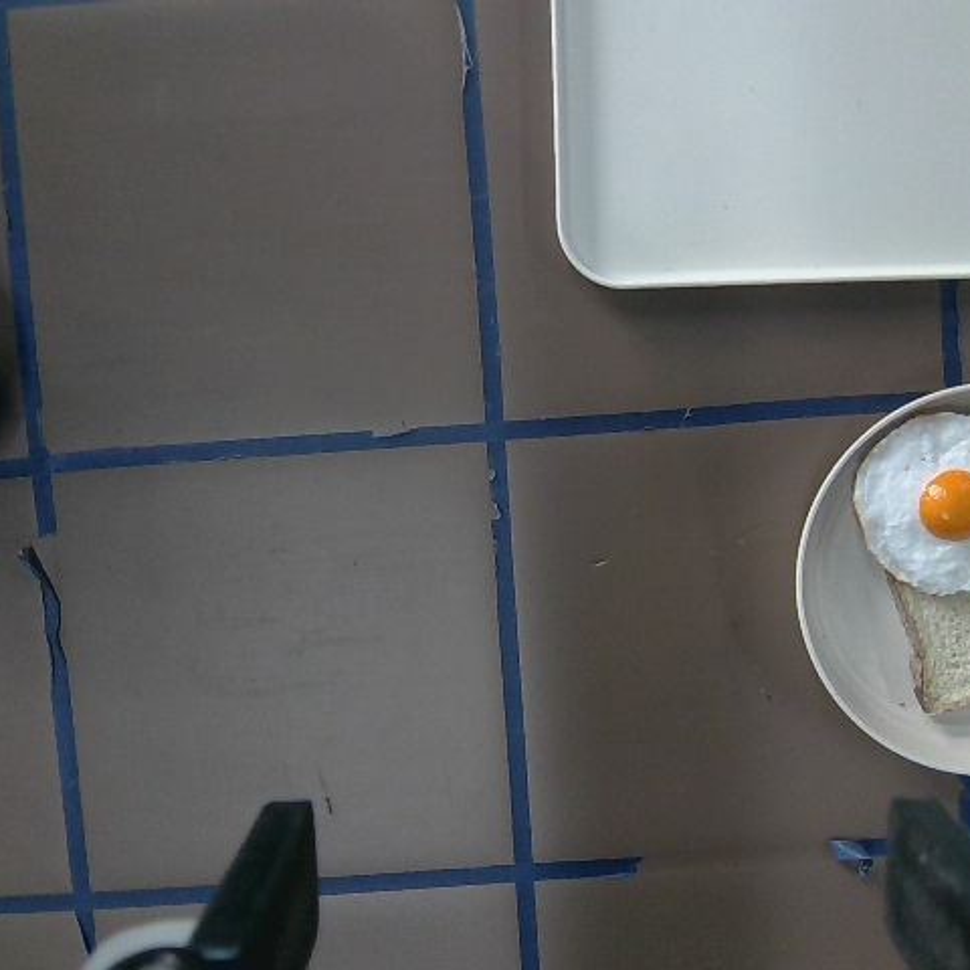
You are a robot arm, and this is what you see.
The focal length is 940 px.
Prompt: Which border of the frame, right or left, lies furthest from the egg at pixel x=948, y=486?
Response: left

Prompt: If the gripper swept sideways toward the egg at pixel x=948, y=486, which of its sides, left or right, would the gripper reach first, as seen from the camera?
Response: left

